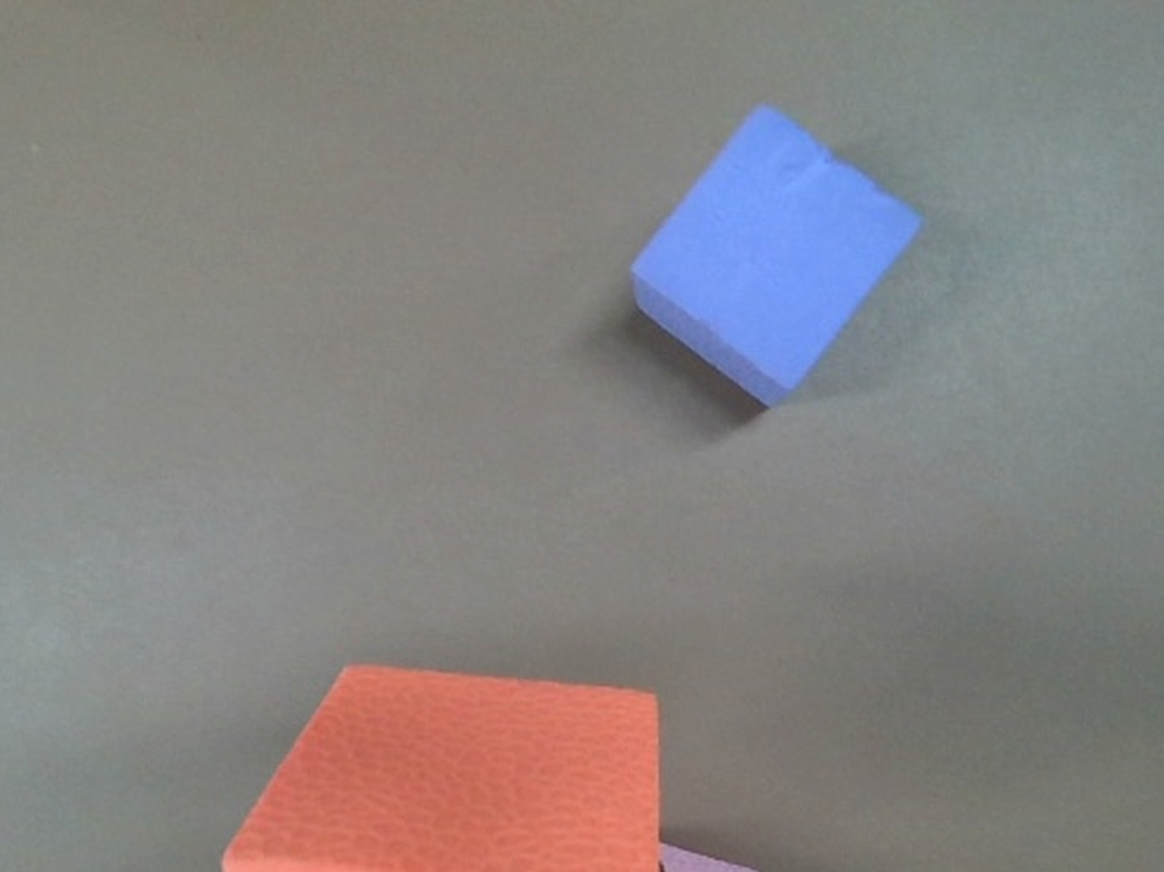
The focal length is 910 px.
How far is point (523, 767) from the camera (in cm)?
14.6
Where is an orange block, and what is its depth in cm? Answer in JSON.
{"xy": [440, 868], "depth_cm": 12.2}
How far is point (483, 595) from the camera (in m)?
0.338
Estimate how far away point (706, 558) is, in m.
0.324
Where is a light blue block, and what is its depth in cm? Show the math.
Location: (765, 259)
Edges: (689, 191), (850, 317)
Size in pixels = sqrt((850 - 689)^2 + (317 - 191)^2) = 204 px
Real size: about 5.8 cm
Depth = focal length * real size / size in pixels = 910 * 5.8 / 204 = 25.9 cm
